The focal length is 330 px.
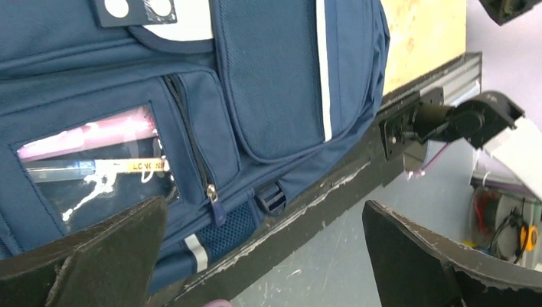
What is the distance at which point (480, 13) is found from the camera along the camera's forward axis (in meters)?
0.680

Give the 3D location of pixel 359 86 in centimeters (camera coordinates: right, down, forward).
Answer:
(9.9, -7.4, 36.5)

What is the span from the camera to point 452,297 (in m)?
0.072

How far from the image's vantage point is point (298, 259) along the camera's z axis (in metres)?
0.450

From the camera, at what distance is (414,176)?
0.617 m

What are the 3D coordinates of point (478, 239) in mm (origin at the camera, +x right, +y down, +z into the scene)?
(545, 225, 849)

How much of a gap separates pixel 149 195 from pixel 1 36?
13.1 cm

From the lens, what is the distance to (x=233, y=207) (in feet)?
1.056

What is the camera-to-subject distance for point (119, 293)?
0.349 ft

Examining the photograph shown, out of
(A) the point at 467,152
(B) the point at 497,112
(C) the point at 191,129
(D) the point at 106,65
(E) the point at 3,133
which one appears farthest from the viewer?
(A) the point at 467,152

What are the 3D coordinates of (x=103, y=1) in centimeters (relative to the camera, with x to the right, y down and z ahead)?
(-10.6, -9.6, 21.0)

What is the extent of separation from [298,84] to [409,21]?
0.323 metres

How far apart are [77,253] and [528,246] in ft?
3.594

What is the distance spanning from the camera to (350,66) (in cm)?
35.0

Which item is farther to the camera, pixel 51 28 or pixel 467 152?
pixel 467 152

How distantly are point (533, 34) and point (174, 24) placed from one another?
712 mm

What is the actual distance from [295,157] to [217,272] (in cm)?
15.5

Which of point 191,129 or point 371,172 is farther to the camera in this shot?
point 371,172

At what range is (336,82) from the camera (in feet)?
1.132

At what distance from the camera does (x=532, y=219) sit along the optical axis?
32.84 inches

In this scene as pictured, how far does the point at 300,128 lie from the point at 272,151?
3.9 centimetres

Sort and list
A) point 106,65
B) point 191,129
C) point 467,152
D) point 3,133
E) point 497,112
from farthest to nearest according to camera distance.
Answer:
1. point 467,152
2. point 497,112
3. point 191,129
4. point 106,65
5. point 3,133

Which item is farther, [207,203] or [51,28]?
[207,203]
